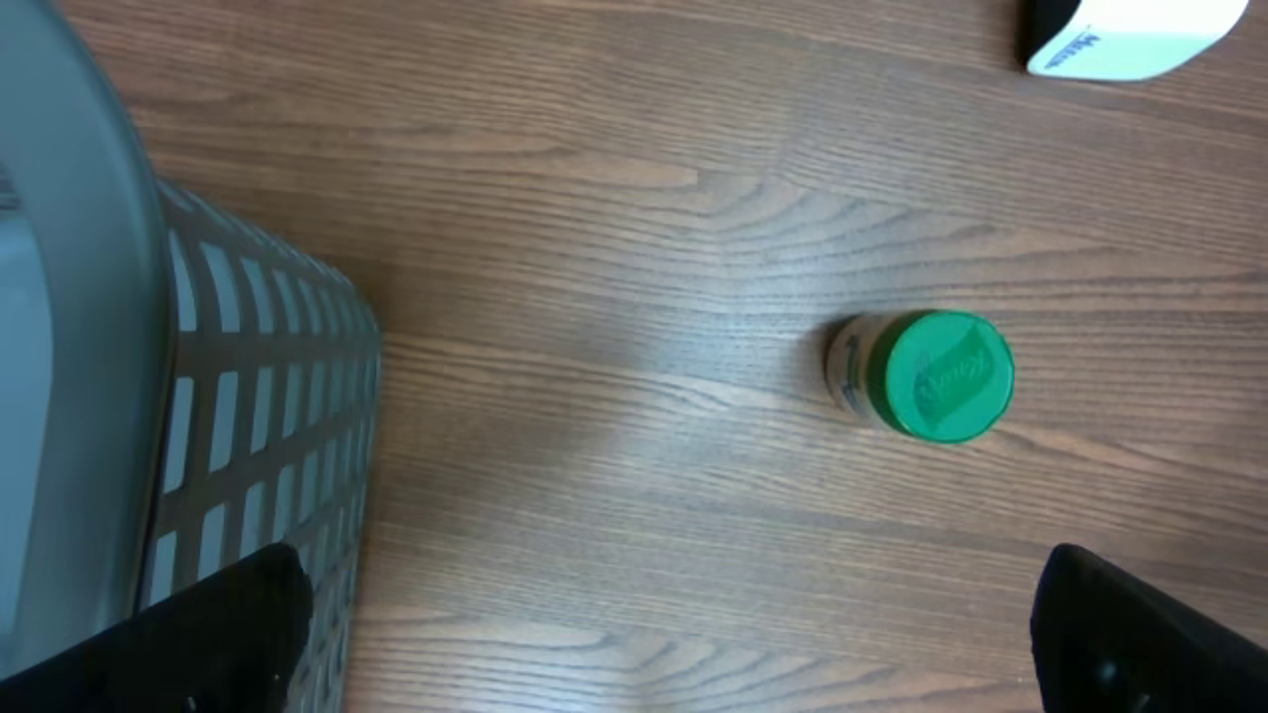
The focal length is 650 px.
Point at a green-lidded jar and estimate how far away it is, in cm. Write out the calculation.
Location: (918, 363)
Opposite edges: (920, 311), (920, 438)
Span in the image = 438 - 311 = 127 px
Real span ~ 6.1 cm
Distance from the camera = focal length * real span / span in the image = 650 * 6.1 / 127 = 31.2 cm
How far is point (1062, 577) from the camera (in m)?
0.089
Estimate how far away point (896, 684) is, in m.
0.406
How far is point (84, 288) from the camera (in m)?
0.103
